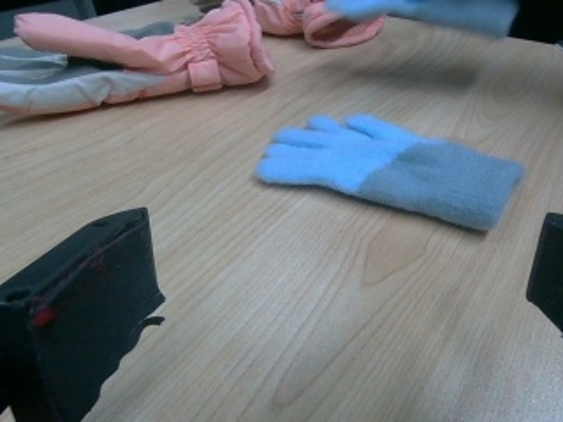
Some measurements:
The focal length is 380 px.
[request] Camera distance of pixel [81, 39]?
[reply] Looks like 25.8 cm.
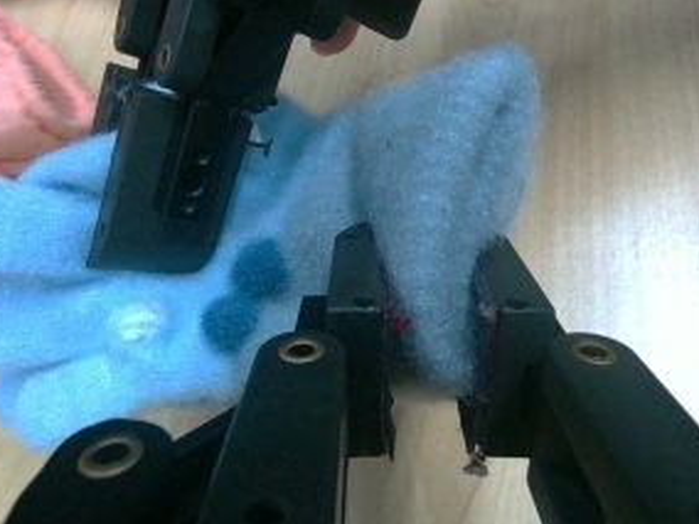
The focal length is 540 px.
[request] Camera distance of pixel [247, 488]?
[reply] Looks like 5.0 cm.
